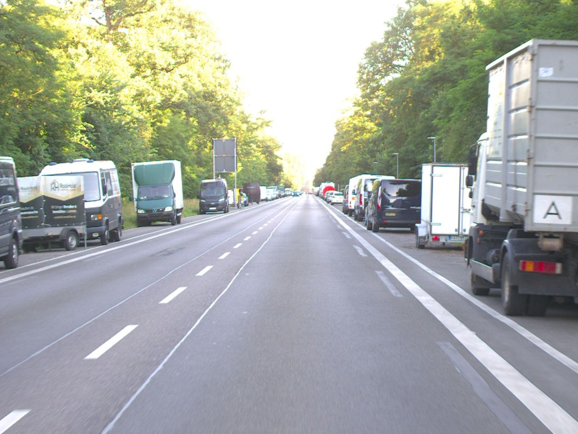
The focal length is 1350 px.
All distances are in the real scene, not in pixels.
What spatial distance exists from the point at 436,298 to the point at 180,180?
162ft

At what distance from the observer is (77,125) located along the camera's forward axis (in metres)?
68.8

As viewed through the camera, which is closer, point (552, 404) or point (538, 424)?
point (538, 424)

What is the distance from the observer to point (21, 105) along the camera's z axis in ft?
203

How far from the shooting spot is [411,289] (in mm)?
21061

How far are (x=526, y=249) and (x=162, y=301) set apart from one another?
5530 mm

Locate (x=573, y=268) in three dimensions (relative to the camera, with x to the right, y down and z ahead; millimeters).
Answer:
(3449, 614, 16309)

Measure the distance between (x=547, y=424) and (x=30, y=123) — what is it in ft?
173

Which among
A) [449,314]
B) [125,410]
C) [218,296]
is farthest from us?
[218,296]

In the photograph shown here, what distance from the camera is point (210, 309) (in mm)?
17593

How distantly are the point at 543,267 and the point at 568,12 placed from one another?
2102 inches

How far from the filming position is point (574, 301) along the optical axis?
15.8 m

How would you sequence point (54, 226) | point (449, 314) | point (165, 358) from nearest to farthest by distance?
point (165, 358)
point (449, 314)
point (54, 226)

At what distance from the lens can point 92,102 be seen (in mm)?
71632

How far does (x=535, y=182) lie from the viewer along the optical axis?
48.4 feet

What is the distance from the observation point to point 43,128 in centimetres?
6776

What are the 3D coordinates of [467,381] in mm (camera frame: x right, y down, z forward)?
(1459, 1337, 11007)

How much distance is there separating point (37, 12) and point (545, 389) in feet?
128

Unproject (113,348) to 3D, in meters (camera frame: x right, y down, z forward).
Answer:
(-1.72, 1.28, 13.25)

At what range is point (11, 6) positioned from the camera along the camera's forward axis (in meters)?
47.0

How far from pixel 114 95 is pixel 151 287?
5054cm

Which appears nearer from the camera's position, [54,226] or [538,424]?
[538,424]

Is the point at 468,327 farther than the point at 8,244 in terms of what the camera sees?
No
